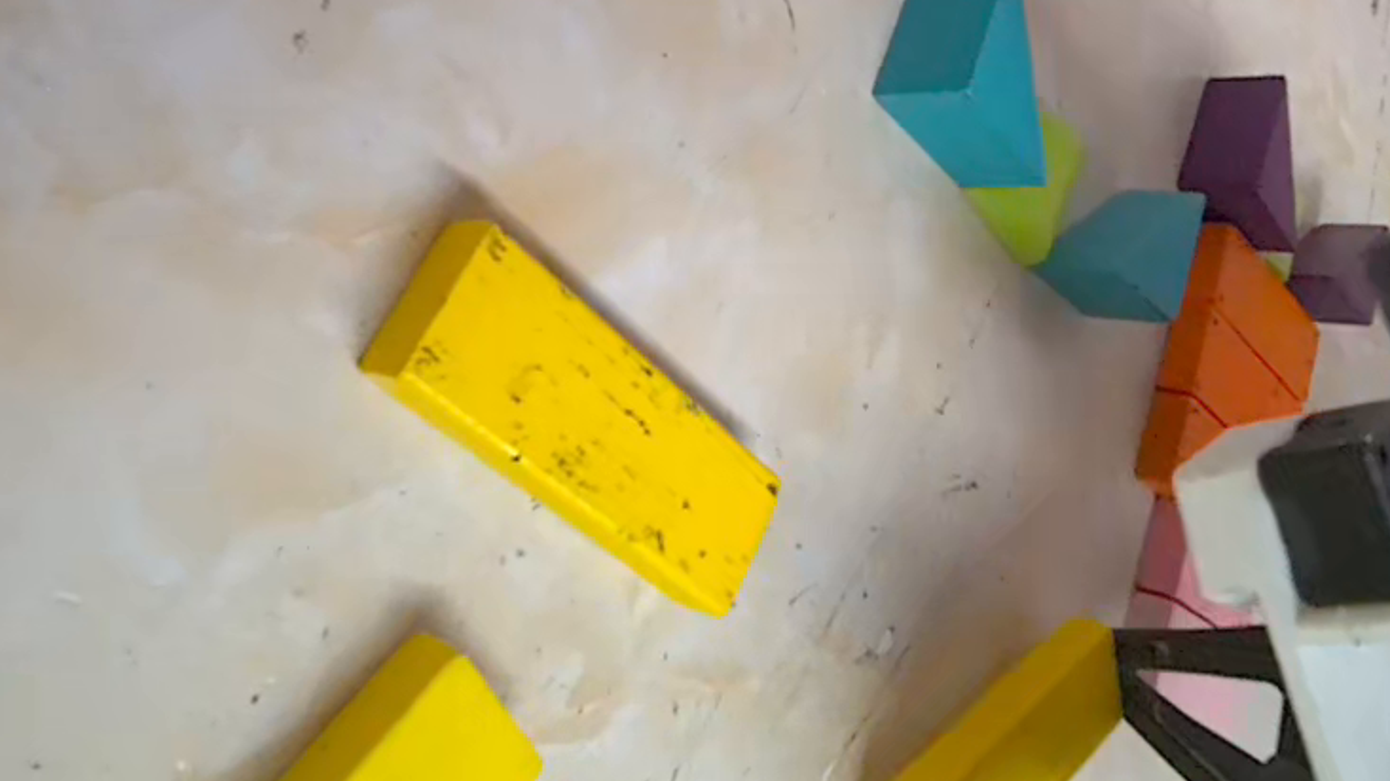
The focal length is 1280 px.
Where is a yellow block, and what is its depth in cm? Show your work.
Location: (503, 363)
Edges: (533, 493), (636, 352)
Span in pixels = √((636 - 533)² + (493 - 352)²) = 175 px
Actual span ≈ 3.0 cm
Depth = focal length · actual span / span in pixels = 1280 · 3.0 / 175 = 21.9 cm
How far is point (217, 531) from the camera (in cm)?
20.0
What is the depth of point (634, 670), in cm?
26.4
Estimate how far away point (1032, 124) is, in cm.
31.7
